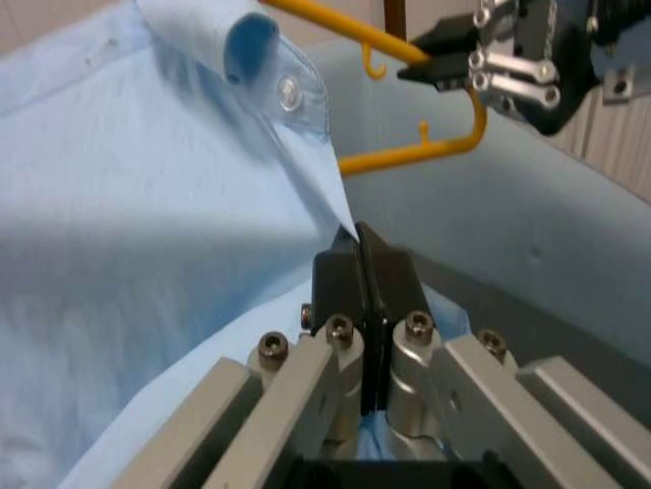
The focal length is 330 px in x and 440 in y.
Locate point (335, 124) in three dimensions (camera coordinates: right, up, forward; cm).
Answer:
(2.8, 19.1, 68.6)

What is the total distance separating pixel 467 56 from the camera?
0.864 feet

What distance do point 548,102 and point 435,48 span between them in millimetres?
94

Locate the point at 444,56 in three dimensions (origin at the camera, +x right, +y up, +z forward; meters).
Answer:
(0.102, 0.120, 0.274)

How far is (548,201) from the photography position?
457 mm

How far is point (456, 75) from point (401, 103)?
40.6 cm

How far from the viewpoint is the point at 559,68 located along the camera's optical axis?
21.9cm

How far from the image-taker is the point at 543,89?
0.741ft

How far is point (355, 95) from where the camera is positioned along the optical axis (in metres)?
0.694

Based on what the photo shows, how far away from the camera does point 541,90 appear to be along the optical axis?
8.93 inches

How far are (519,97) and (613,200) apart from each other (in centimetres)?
27.0

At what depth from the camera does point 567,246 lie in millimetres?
447

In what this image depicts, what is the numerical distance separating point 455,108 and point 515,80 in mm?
356

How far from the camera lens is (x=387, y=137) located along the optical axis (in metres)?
0.696

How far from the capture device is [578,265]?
441 mm

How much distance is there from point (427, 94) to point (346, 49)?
0.624 feet

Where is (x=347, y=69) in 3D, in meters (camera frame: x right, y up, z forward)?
(0.053, 0.275, 0.680)
